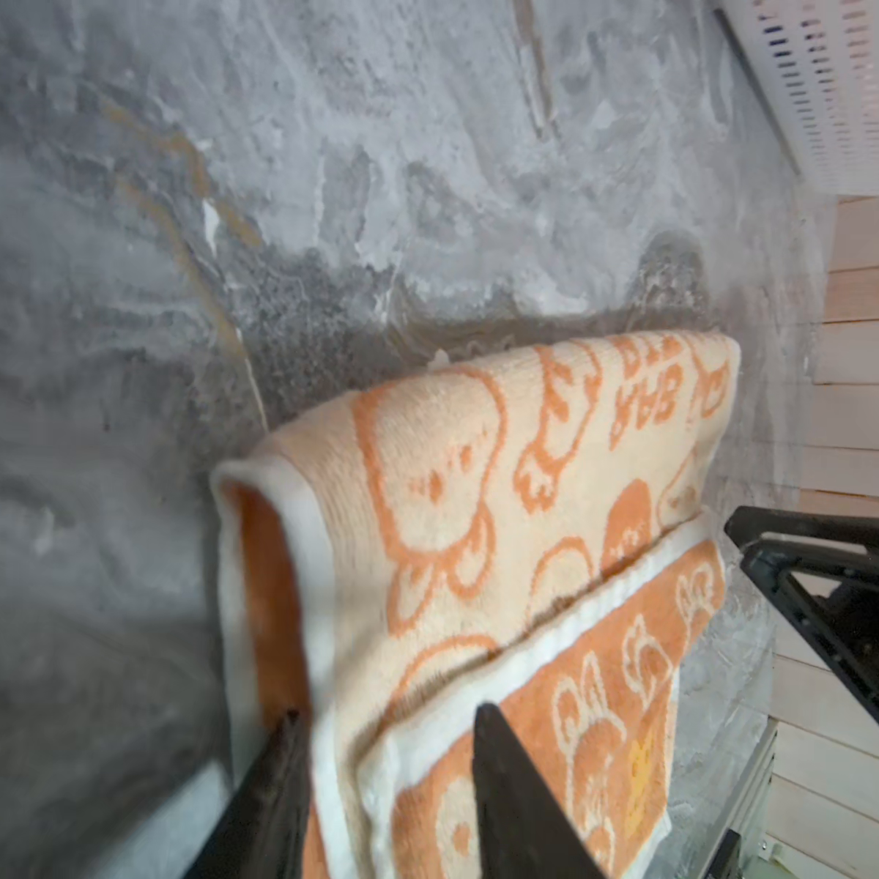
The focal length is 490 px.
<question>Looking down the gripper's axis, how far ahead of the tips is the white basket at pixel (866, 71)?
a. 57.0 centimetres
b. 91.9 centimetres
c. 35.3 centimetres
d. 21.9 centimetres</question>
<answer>d</answer>
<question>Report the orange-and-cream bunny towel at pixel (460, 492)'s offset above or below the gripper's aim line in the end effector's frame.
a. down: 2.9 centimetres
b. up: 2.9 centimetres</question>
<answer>b</answer>
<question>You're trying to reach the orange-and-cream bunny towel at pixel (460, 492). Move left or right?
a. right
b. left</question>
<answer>a</answer>
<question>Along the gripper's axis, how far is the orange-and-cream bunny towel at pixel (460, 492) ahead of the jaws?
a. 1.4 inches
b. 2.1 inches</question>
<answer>a</answer>
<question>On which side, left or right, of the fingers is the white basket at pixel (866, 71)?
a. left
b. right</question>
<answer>b</answer>
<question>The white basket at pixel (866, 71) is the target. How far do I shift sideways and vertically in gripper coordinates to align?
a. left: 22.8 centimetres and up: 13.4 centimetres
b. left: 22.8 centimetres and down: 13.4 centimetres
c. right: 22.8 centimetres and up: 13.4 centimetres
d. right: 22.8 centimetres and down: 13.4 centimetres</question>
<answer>c</answer>
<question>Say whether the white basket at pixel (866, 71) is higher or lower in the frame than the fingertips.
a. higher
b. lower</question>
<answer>a</answer>
